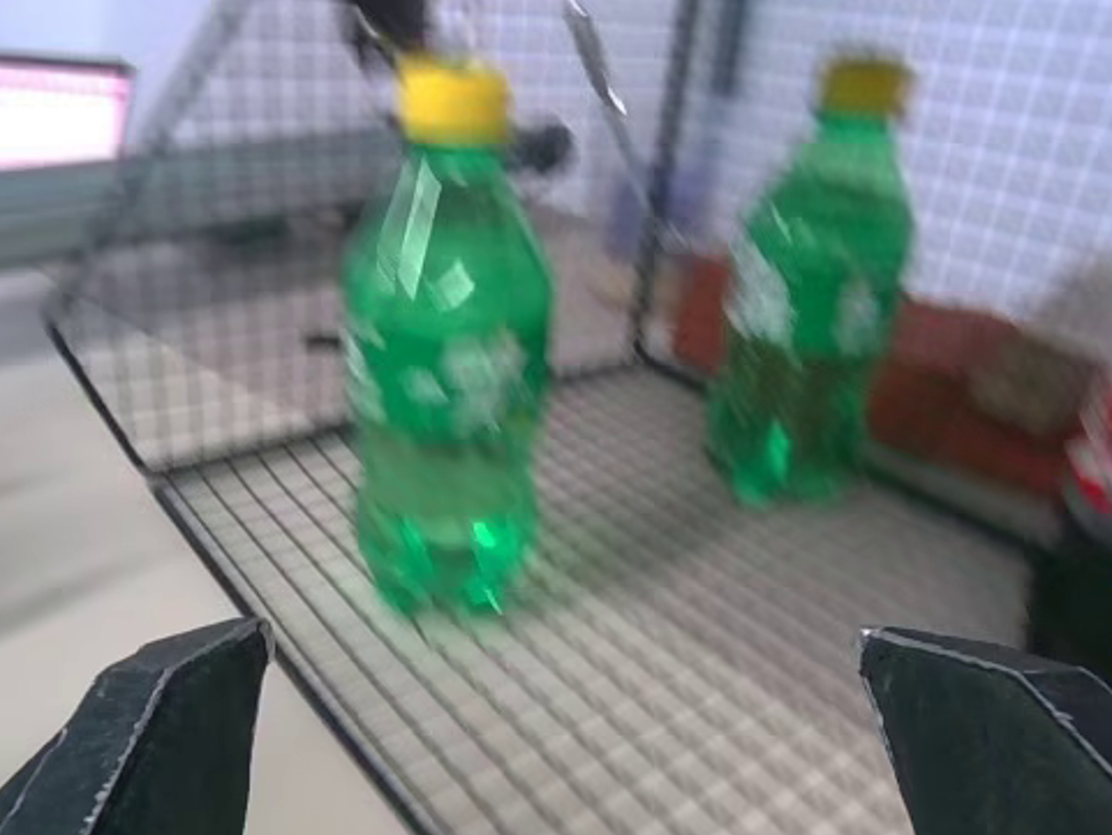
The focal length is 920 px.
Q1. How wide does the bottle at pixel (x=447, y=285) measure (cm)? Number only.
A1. 5.9

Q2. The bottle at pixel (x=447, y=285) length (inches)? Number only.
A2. 6.3

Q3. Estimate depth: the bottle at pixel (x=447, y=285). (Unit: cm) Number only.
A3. 24.4

